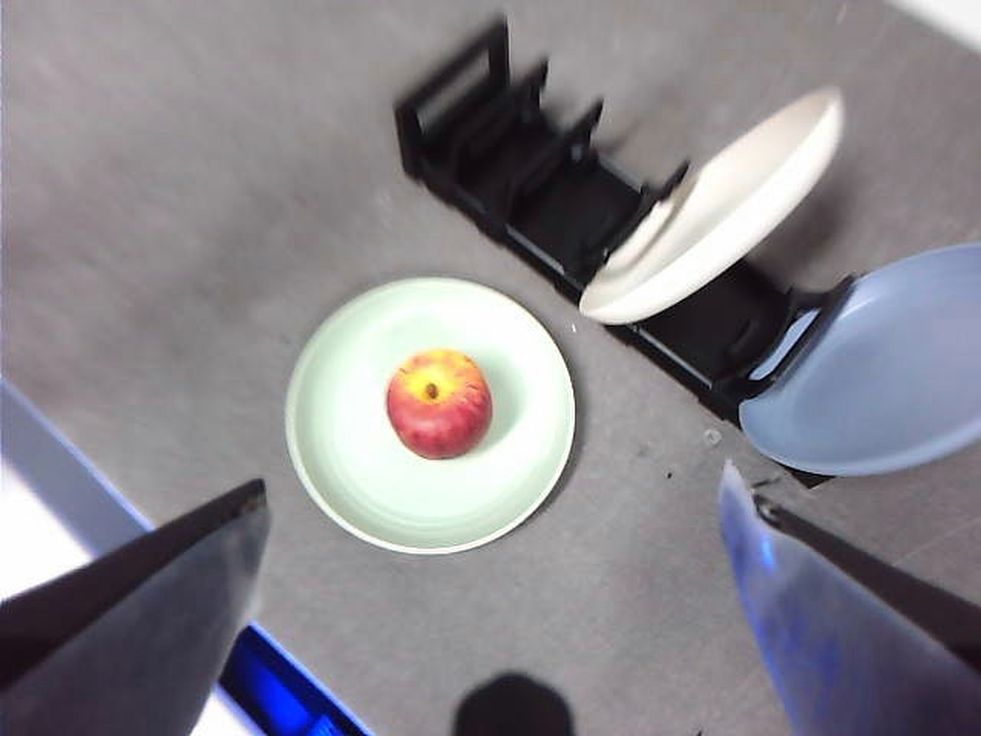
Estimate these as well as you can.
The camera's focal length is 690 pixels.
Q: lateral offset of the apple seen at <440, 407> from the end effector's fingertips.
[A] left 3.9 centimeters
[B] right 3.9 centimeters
[A] left 3.9 centimeters
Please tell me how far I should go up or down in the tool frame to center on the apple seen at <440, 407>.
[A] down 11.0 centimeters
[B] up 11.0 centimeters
[A] down 11.0 centimeters
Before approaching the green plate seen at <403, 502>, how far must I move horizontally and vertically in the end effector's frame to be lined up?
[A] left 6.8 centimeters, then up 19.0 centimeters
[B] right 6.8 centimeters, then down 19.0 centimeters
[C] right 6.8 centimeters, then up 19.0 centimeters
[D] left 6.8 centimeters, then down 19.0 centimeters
[D] left 6.8 centimeters, then down 19.0 centimeters
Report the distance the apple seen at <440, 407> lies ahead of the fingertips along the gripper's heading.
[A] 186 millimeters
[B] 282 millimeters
[B] 282 millimeters
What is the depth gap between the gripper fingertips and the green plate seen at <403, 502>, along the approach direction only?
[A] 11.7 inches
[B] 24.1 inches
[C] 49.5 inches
[A] 11.7 inches
